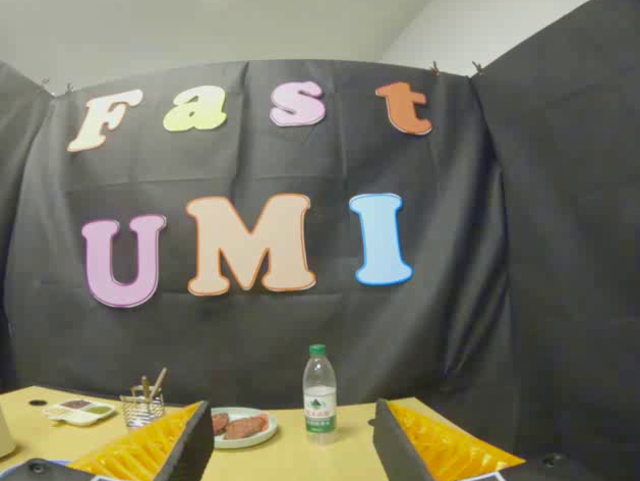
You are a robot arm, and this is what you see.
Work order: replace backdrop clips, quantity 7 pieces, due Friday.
What distance separates the small sauce dish at (x=80, y=412) from the table at (x=313, y=478)? I need it in meters. Answer: 0.613 meters
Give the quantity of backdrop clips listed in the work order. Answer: 7 pieces
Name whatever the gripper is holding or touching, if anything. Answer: Nothing
Do you think the small sauce dish at (x=80, y=412) or the table at (x=313, y=478) is closer to the camera? Answer: the table
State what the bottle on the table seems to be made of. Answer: It seems to be made of clear plastic.
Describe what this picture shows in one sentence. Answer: An open gripper with yellow-orange fingers faces a yellowish table with a bottle, a plate of reddish-brown food and a wire holder, in front of a black backdrop with colourful letters.
